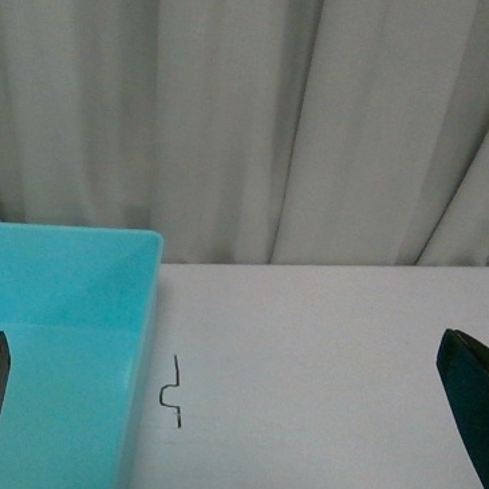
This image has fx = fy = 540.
For the tool tip to get to the small dark squiggle at pixel (177, 378), move it 0.0 cm left, 25.1 cm down and 22.9 cm forward.
